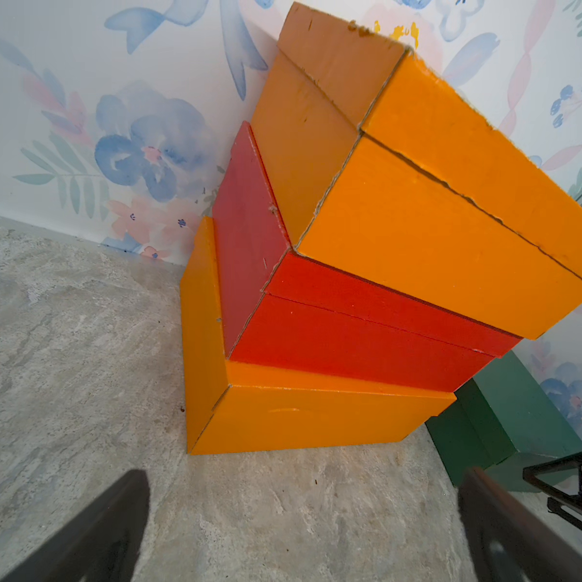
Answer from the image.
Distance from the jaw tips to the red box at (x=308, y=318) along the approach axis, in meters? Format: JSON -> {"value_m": 0.169}
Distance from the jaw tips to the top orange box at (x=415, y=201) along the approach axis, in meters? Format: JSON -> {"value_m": 0.149}
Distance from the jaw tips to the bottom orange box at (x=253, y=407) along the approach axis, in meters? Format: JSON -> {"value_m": 0.162}
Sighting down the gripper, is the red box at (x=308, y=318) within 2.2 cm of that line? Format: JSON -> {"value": false}
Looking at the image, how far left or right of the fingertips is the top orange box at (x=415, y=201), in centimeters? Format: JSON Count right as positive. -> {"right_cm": 6.9}
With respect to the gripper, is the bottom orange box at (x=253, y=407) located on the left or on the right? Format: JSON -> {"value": "left"}
